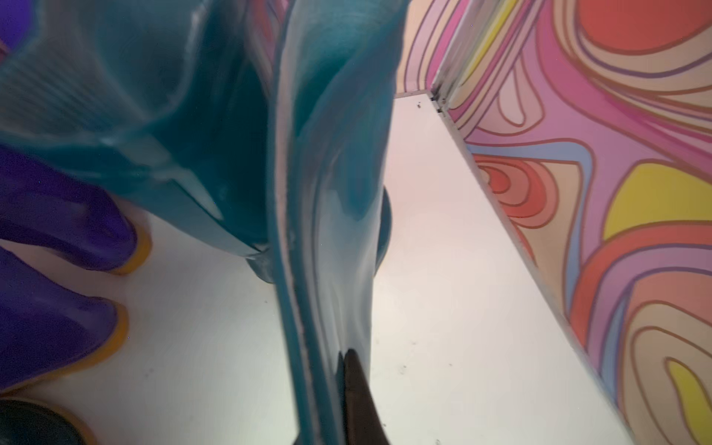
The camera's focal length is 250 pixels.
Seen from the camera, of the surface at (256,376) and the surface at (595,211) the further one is the surface at (595,211).
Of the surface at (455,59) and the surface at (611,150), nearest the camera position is the surface at (611,150).
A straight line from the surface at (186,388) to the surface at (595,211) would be 51.6 cm long.
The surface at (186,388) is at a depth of 26.1 cm.
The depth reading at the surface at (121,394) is 25.4 cm.
